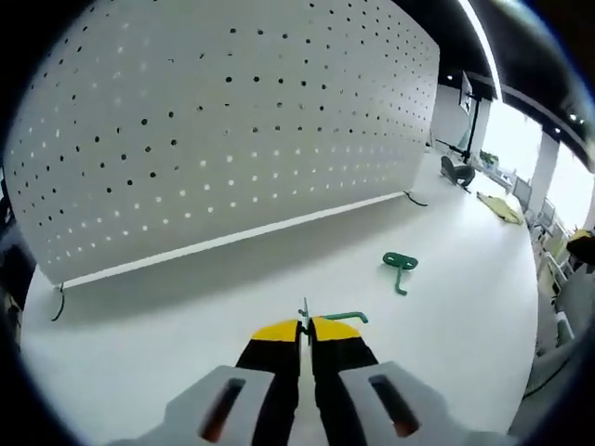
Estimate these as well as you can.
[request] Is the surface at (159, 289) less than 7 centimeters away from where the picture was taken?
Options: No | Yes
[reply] No
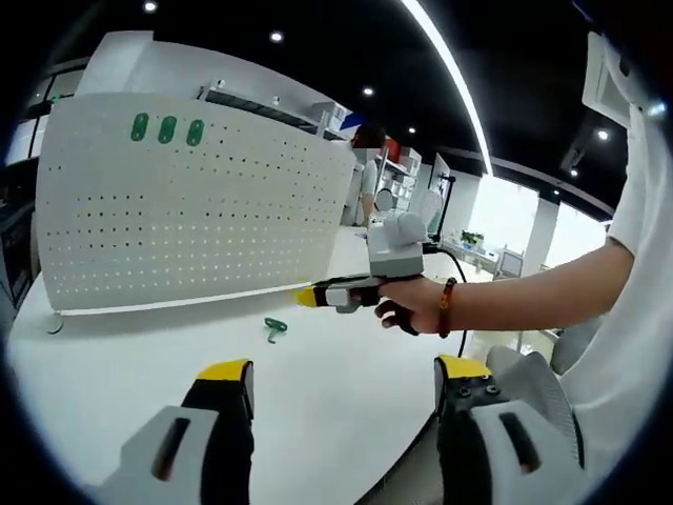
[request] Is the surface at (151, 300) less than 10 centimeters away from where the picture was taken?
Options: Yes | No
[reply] No
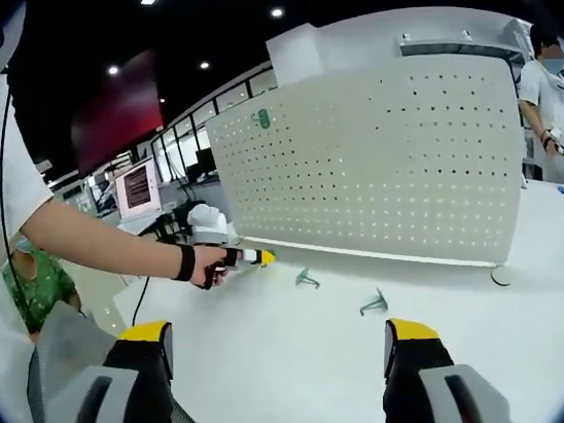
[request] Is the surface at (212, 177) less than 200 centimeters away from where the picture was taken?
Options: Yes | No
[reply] No
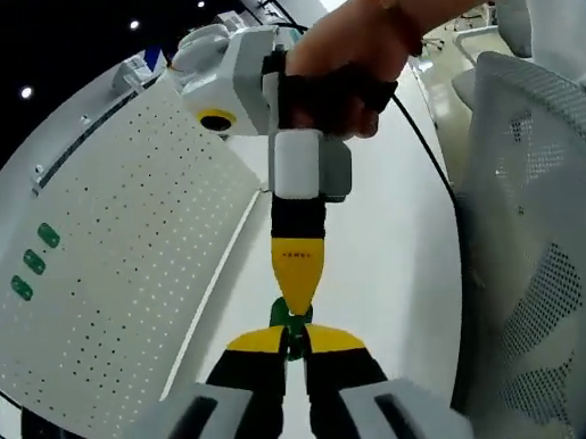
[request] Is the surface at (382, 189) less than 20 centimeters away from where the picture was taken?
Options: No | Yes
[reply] No
